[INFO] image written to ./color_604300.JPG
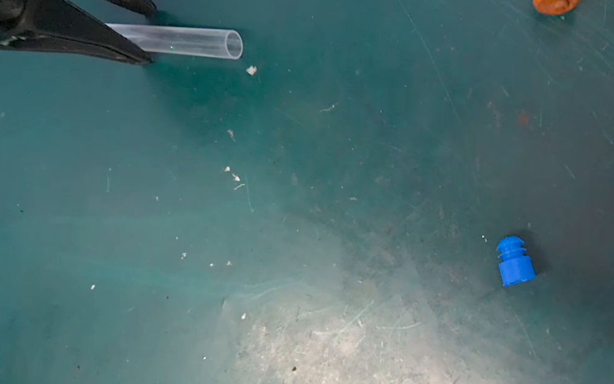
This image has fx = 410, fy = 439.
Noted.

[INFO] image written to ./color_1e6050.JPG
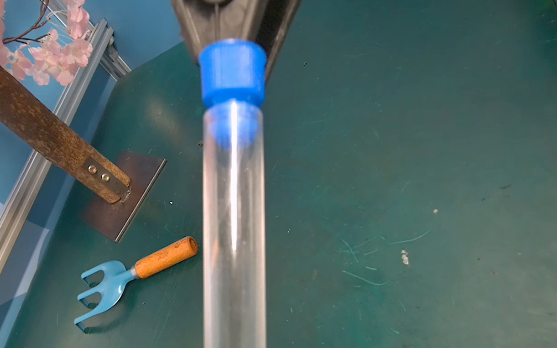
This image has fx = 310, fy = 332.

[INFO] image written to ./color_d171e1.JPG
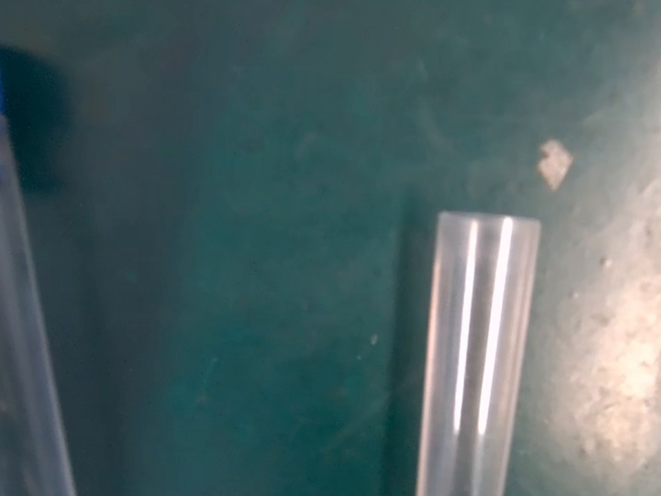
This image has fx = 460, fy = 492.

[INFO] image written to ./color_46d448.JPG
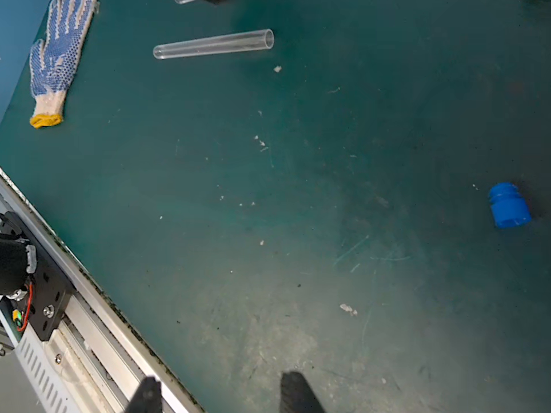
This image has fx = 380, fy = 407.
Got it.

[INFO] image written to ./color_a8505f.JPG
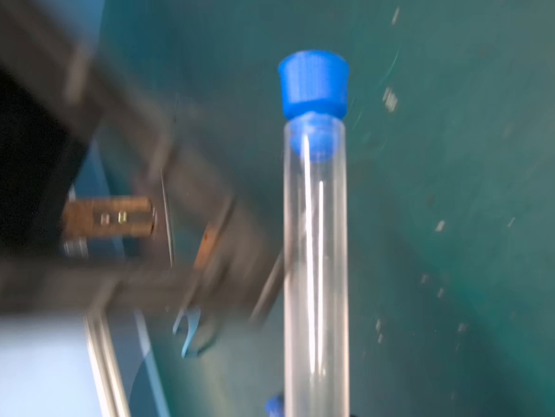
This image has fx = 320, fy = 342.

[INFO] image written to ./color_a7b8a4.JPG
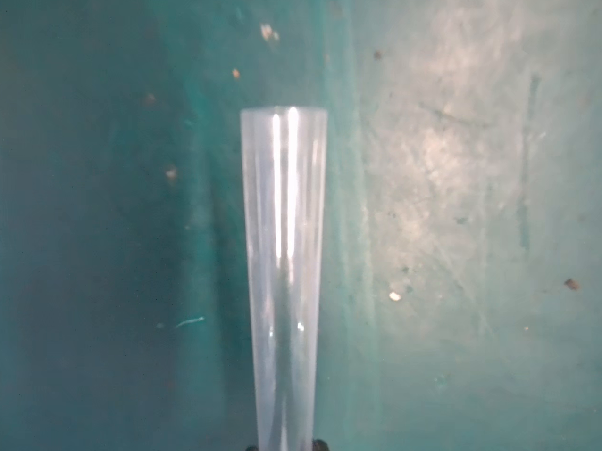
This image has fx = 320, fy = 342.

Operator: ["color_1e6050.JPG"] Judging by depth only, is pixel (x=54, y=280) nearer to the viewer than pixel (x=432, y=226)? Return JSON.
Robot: {"answer": false}
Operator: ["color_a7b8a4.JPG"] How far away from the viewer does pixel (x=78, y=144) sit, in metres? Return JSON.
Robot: {"answer_m": 0.083}
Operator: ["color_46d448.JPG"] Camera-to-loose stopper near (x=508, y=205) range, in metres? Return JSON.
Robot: {"answer_m": 0.233}
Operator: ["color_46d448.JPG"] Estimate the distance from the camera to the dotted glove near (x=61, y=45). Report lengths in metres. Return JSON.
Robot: {"answer_m": 0.512}
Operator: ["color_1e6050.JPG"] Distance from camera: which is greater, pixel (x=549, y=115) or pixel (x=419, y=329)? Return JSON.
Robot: {"answer": "pixel (x=549, y=115)"}
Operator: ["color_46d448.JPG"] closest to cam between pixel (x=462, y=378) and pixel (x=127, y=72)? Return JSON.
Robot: {"answer": "pixel (x=462, y=378)"}
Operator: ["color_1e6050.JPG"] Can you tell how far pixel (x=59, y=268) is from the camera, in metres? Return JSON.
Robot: {"answer_m": 0.420}
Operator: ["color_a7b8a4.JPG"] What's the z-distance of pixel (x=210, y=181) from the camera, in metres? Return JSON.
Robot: {"answer_m": 0.086}
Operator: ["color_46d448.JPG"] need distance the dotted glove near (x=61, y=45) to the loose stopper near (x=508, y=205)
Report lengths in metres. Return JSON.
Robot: {"answer_m": 0.565}
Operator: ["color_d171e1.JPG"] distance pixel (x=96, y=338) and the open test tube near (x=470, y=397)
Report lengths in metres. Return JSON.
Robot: {"answer_m": 0.065}
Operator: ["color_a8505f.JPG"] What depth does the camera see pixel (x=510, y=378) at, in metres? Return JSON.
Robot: {"answer_m": 0.146}
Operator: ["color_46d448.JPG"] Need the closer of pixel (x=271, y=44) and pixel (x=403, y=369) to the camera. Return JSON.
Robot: {"answer": "pixel (x=403, y=369)"}
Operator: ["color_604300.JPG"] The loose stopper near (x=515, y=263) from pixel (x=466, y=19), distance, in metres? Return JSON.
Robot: {"answer_m": 0.126}
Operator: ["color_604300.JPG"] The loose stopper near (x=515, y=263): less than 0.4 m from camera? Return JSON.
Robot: {"answer": true}
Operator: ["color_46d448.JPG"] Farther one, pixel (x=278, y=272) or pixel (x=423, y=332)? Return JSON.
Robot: {"answer": "pixel (x=278, y=272)"}
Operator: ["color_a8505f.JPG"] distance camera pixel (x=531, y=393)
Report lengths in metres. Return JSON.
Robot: {"answer_m": 0.138}
